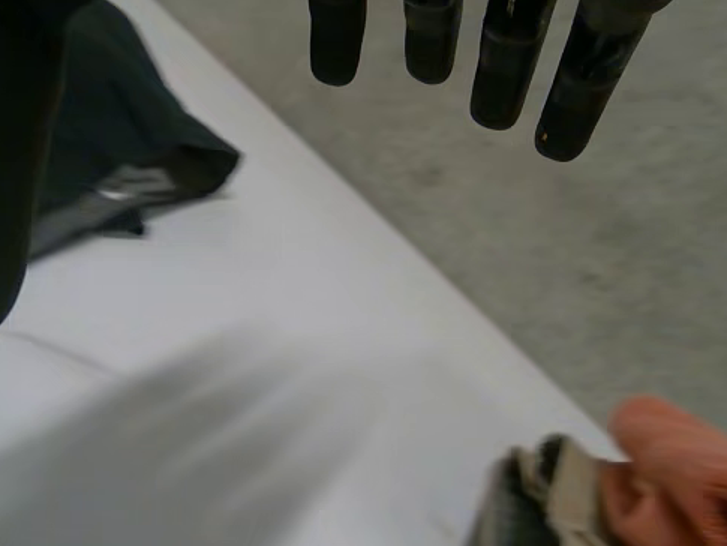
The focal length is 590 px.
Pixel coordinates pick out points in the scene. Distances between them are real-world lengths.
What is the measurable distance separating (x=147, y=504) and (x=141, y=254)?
152 mm

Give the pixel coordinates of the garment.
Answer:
[126,144]

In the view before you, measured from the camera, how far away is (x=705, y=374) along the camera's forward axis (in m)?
0.623

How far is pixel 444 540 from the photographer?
308mm

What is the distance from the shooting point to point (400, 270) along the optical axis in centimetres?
59.9

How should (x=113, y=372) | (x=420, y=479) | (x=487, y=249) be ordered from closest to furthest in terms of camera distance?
1. (x=113, y=372)
2. (x=420, y=479)
3. (x=487, y=249)

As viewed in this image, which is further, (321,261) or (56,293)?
(321,261)

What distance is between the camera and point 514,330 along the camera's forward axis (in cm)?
67.9

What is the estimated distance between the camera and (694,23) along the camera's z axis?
577 millimetres

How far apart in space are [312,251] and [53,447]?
11.88 inches

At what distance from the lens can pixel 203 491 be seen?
0.226 meters

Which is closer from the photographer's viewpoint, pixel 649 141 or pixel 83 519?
pixel 83 519

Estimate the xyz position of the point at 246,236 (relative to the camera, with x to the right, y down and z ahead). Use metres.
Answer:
(-0.084, -0.026, 0.418)

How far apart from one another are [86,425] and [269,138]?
1.545 feet

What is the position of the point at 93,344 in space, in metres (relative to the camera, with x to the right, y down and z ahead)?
(-0.116, 0.031, 0.243)

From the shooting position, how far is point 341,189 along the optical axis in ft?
2.214

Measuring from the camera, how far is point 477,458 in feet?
1.321

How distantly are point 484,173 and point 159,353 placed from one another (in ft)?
1.570
